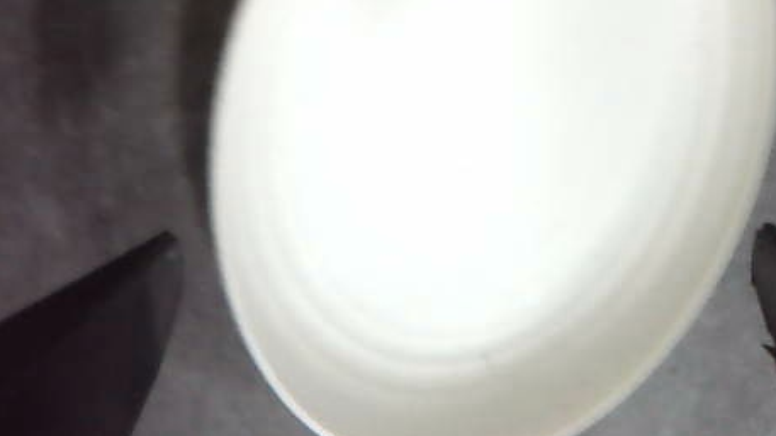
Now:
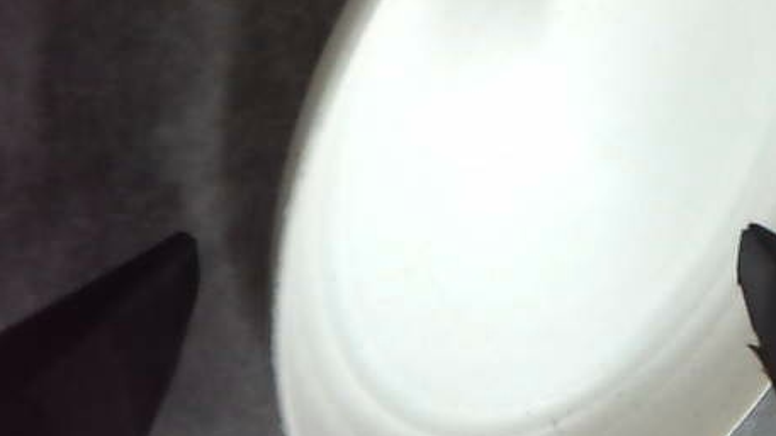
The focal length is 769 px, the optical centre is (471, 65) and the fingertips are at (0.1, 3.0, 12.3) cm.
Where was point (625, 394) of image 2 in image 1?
[553, 337]
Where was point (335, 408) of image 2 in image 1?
[281, 313]
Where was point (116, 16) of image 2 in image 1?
out of view
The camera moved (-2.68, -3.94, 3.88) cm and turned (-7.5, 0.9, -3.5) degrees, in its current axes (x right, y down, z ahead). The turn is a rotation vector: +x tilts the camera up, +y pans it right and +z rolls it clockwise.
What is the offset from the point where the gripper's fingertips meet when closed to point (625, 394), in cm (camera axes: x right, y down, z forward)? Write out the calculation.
Match in image 1: (553, 337)
Lens distortion: small
Without the rotation = (553, 337) rotated by (7.5, -0.9, 3.5) degrees = (525, 232)
Disparity in y = 232 - 394 = -162 px
Pixels from centre = 232 - 65 = 167 px
Depth = (focal length * move down - pixels from centre * move ahead) / disparity = (769 * (-3.94) - 167 * 3.88) / (-162) = (-3029.86 - 647.96) / (-162) = -3677.82 / (-162) = 22.7 cm
Right of the camera = (x - centre x) * depth / focal length = (625 - 471) * 22.7 / 769 = 4.5 cm
Down from the camera = (y - centre y) * depth / focal length = (394 - 65) * 22.7 / 769 = 9.7 cm
Offset = (right, down, depth) - fingertips = (4.5, 9.7, 22.7) - (0.1, 3.0, 12.3) = (4.4, 6.7, 10.4) cm
Between the fingers? no
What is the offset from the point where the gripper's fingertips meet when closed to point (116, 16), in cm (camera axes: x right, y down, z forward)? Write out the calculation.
Match in image 1: out of view, so can't triangulate
Depth ~ 12.4 cm
Right of the camera = (x - centre x) * depth / focal length = (116 - 471) * 12.4 / 769 = -5.7 cm
Down from the camera = (y - centre y) * depth / focal length = (16 - 65) * 12.4 / 769 = -0.8 cm
Offset = (right, down, depth) - fingertips = (-5.7, -0.8, 12.4) - (0.1, 3.0, 12.3) = (-5.8, -3.8, 0.1) cm
Between the fingers? no
